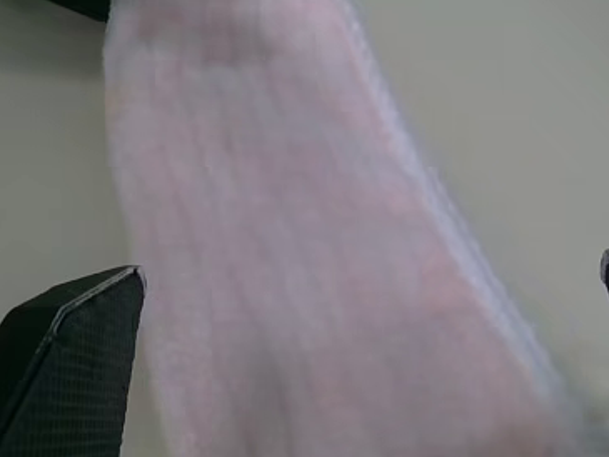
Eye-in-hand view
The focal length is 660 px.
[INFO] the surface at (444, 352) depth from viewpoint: 8 inches
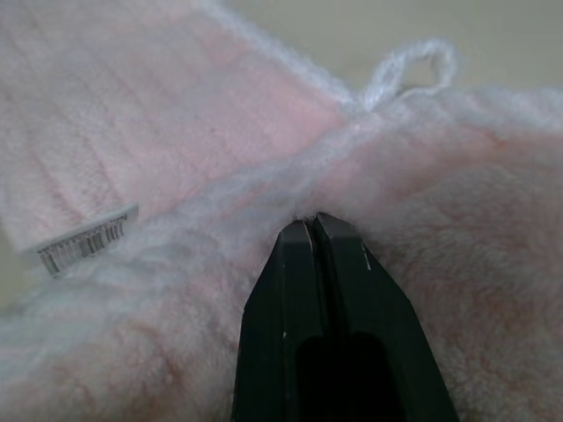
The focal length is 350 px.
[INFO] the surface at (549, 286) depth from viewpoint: 3 inches
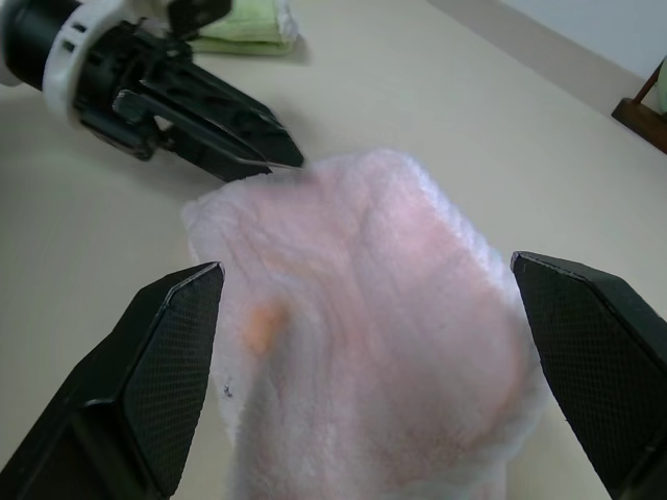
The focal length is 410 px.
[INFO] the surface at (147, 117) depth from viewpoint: 7 inches
